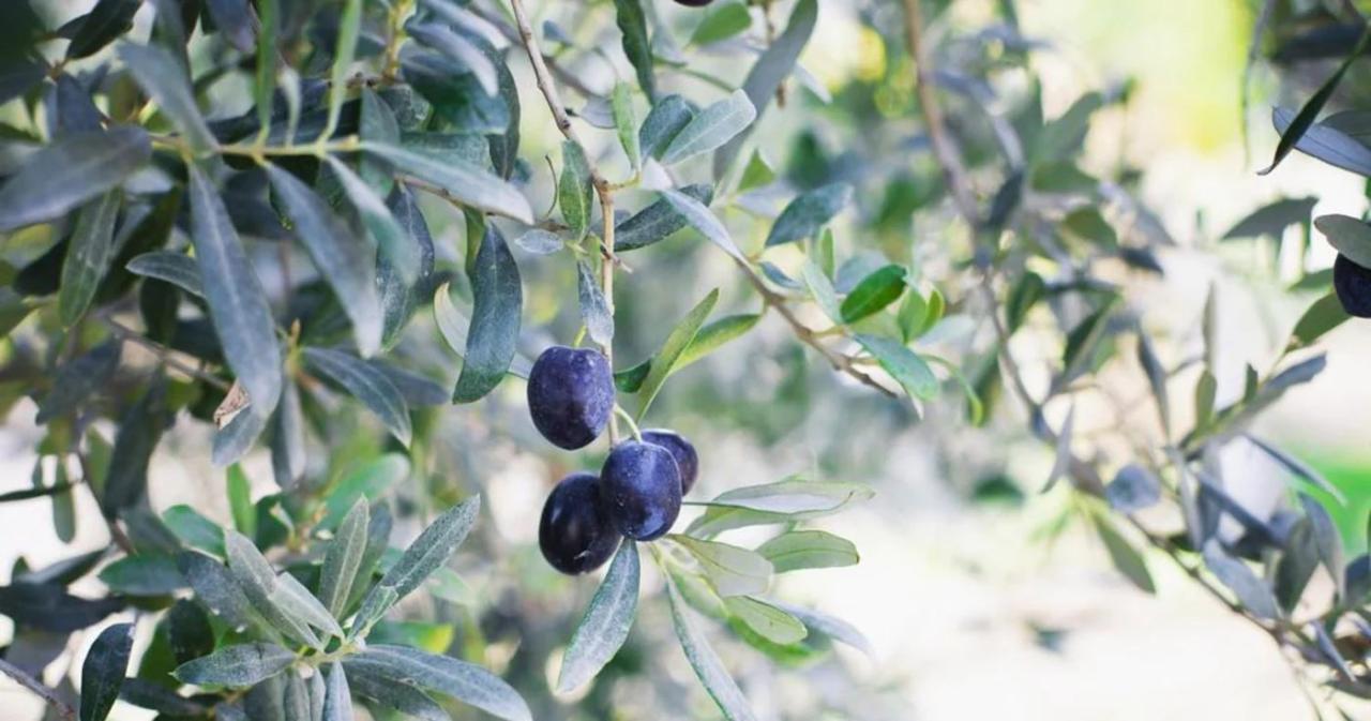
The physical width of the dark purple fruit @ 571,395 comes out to 1.9 centimeters.
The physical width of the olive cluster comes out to 3.4 centimeters.
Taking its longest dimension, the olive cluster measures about 4.9 centimeters.
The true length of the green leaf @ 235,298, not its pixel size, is 5.1 centimeters.
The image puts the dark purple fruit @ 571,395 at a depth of 41.0 centimeters.
